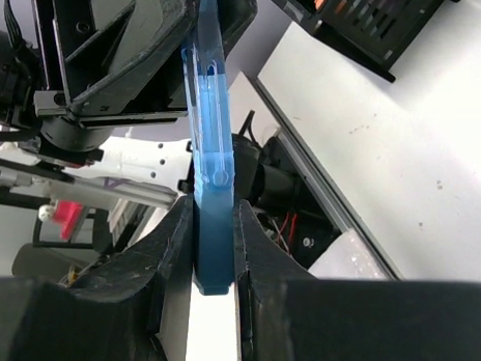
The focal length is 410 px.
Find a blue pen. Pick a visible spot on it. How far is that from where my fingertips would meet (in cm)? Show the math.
Where the fingertips would meet: at (214, 208), depth ≈ 14.9 cm
Blue pen: at (204, 70), depth ≈ 13.3 cm
Ahead = object depth − fingertip depth = 13.3 − 14.9 = -1.6 cm
Right of the fingertips ≈ -0.3 cm
Down from the fingertips ≈ -4.7 cm
Total distance = √(ahead² + right² + down²) = √((-1.6)² + (-0.3)² + (-4.7)²) = 5.0 cm
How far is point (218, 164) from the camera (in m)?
0.132
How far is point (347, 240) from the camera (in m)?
0.436
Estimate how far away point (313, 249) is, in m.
0.472
